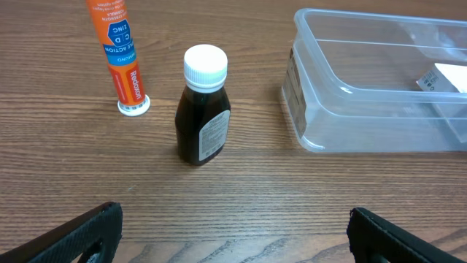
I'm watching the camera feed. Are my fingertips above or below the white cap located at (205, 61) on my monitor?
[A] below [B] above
A
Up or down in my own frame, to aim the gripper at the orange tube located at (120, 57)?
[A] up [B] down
A
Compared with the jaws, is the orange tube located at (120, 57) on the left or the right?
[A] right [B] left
B
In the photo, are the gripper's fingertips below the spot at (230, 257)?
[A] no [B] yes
A
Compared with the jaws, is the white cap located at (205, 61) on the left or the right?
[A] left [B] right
A
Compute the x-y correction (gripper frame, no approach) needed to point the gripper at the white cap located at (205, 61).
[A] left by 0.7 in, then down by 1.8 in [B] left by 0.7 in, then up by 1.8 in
B
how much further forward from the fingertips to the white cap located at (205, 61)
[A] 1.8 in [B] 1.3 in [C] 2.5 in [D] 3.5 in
D
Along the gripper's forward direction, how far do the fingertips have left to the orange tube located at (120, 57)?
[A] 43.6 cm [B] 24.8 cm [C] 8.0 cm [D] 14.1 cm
D
